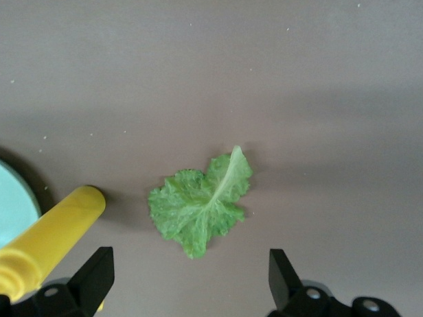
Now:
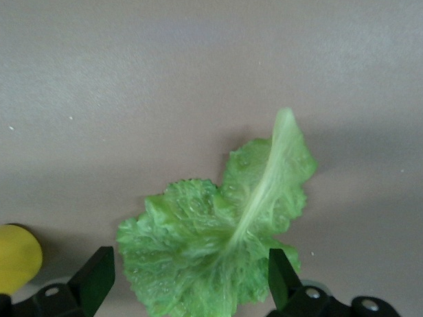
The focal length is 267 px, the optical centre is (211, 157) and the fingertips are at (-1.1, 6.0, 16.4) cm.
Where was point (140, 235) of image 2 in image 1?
[161, 197]
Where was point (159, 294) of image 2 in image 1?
[169, 227]
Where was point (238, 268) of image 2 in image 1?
[212, 217]
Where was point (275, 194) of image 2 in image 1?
[232, 183]
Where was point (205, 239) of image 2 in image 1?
[195, 202]
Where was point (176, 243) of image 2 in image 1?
[180, 202]
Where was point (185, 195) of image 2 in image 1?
[186, 177]
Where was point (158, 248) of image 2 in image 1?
[170, 204]
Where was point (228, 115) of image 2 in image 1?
[212, 138]
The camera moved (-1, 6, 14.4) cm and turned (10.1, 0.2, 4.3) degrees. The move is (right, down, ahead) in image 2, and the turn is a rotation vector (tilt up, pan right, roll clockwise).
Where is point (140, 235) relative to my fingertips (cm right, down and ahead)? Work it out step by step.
Match in image 1: (161, 197)
Lens distortion: small
Corrected for the turn = (161, 197) rotated by (-10.1, -0.2, -4.3) degrees = (163, 251)
Disparity in x = 163 - 140 = 23 px
Pixels from centre = 163 - 211 = -48 px
Depth = (focal length × move right - pixels from centre × move ahead) / disparity = (267 × (-1) - (-48) × 14.4) / 23 = (-267 - (-691.2)) / 23 = 424.2 / 23 = 18.4 cm
Right of the camera = (x - centre x) × depth / focal length = (140 - 211) × 18.4 / 267 = -4.9 cm
Down from the camera = (y - centre y) × depth / focal length = (235 - 157) × 18.4 / 267 = 5.4 cm
Offset = (right, down, depth) - fingertips = (-4.9, 5.4, 18.4) - (-1.1, 6.0, 16.4) = (-3.8, -0.6, 2.0) cm
Would closing now pinch that exact spot? no
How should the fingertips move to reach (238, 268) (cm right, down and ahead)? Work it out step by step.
Match in image 1: (212, 217)
Lens distortion: small
Corrected for the turn = (212, 217) rotated by (-10.1, -0.2, -4.3) degrees = (218, 269)
Disparity in x = 218 - 238 = -20 px
Pixels from centre = 218 - 211 = 7 px
Depth = (focal length × move right - pixels from centre × move ahead) / disparity = (267 × (-1) - 7 × 14.4) / (-20) = (-267 - 100.8) / (-20) = -367.8 / (-20) = 18.4 cm
Right of the camera = (x - centre x) × depth / focal length = (238 - 211) × 18.4 / 267 = 1.9 cm
Down from the camera = (y - centre y) × depth / focal length = (268 - 157) × 18.4 / 267 = 7.6 cm
Offset = (right, down, depth) - fingertips = (1.9, 7.6, 18.4) - (-1.1, 6.0, 16.4) = (3.0, 1.6, 2.0) cm
Would closing now pinch that exact spot? no
